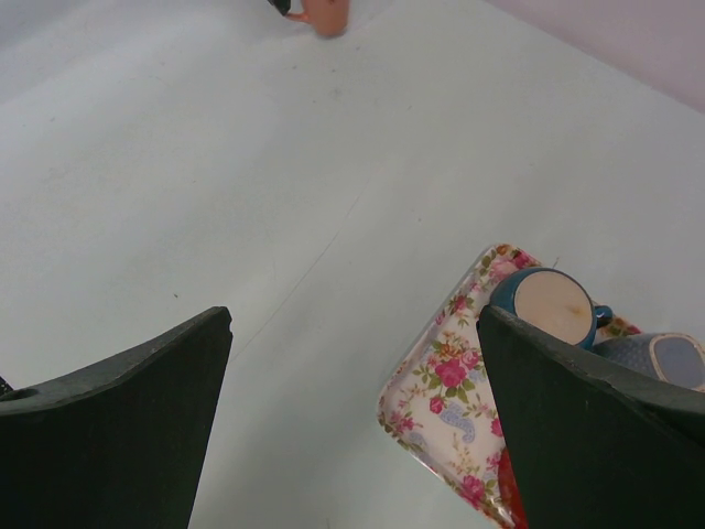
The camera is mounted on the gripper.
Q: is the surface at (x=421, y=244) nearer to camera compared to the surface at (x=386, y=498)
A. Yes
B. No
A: B.
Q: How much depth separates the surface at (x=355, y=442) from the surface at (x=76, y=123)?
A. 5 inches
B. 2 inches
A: A.
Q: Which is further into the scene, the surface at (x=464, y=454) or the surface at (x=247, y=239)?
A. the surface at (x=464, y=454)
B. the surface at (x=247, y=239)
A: B.
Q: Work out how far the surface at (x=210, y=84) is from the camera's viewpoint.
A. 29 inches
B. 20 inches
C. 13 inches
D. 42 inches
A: B.
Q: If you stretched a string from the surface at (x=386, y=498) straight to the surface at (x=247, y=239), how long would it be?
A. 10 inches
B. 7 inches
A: A.
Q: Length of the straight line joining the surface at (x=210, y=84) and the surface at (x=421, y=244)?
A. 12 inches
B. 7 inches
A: A.
